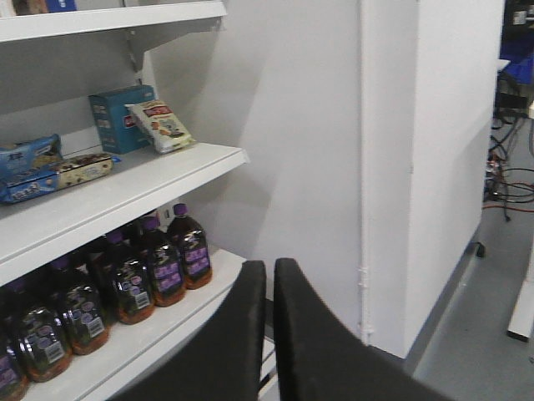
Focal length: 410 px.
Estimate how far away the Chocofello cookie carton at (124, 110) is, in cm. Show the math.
Actual size ≈ 15.1 cm
Edge pixels: (120, 89), (133, 150)
Size in pixels = sqrt((133 - 120)^2 + (150 - 89)^2) = 62 px
Depth = focal length * actual size / size in pixels = 410 * 15.1 / 62 = 99.9 cm
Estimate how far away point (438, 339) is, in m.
1.311
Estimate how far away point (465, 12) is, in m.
1.052
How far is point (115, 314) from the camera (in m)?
0.878
